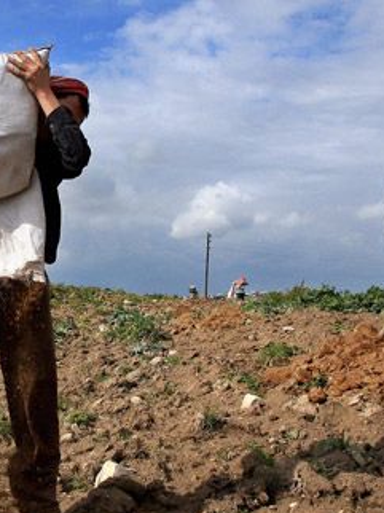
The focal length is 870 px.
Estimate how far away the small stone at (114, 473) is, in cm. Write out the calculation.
Opposite edges: (93, 483), (135, 476)
Actual size ≈ 21.2 cm
Size in the image = √((135 - 93)² + (483 - 476)²) = 43 px
Depth = focal length × actual size / size in the image = 870 × 21.2 / 43 = 428.9 cm
